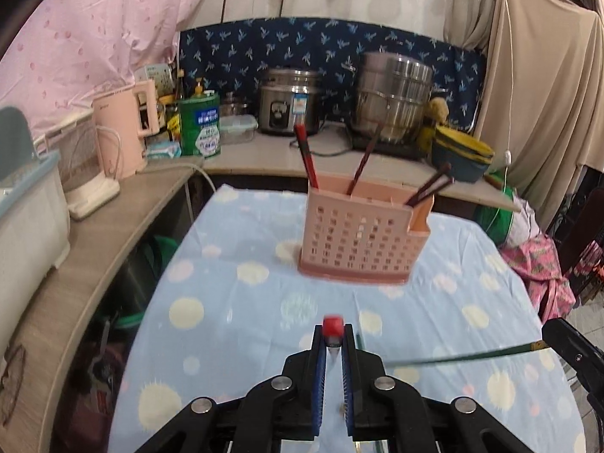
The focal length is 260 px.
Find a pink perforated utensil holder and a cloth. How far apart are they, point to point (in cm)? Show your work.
Pink perforated utensil holder: pixel (366, 238), depth ≈ 36.2 cm
Cloth: pixel (534, 259), depth ≈ 84.4 cm
Difference across the image ≈ 78.2 cm
Depth difference = 84.4 − 36.2 = 48.2 cm
Distance = √(difference across the image² + depth difference²) = √(78.2² + 48.2²) = 91.9 cm
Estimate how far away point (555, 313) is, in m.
0.74
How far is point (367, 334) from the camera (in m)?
0.34
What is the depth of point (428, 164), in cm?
88.9
